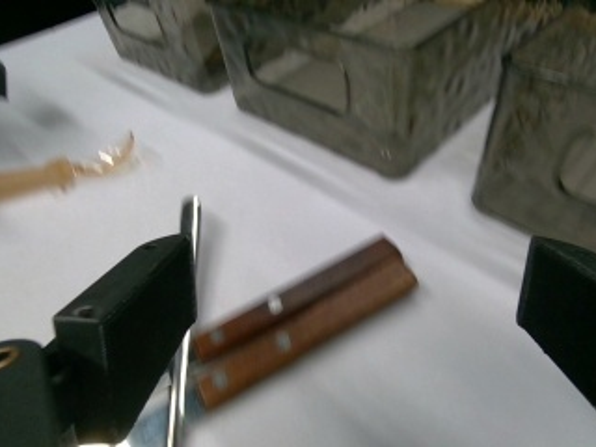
1. Give me the range from the camera to the thin metal handle at pixel x=190, y=216. Measure in inches.
8.2 inches
2. Depth estimate for point x=554, y=339, please. Measure in inches.
3.2 inches
3. I'd like to know the distance between point x=414, y=211 and the thin metal handle at pixel x=190, y=216. Measure in inches.
4.5 inches
4. Compute the depth of point x=121, y=230 in camera coordinates. Measure in inches.
9.1 inches
5. Work out how far point x=23, y=198 is from the camera's viewpoint. Measure in inches.
10.5 inches
